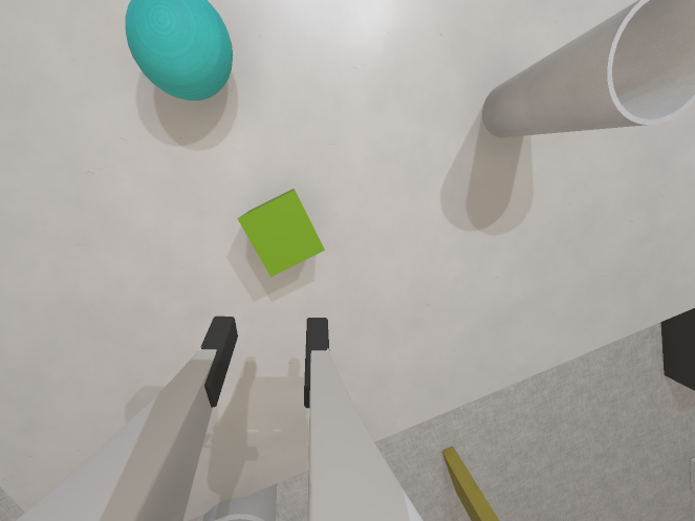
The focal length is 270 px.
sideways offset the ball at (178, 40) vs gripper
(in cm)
left: 6
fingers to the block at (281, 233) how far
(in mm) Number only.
87
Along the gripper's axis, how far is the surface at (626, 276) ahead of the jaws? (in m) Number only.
0.16
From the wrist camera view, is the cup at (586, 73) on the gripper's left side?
Nope
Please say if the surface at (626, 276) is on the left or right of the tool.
right
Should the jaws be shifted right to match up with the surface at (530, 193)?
Yep
